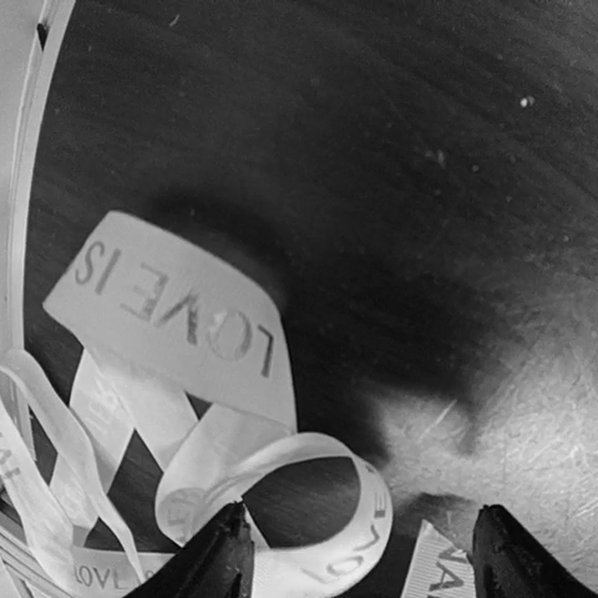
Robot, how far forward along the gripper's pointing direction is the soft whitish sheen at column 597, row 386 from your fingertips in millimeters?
16
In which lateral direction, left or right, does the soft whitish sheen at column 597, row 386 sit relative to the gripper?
right
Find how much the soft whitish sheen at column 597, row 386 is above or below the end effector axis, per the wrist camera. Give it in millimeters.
up: 30
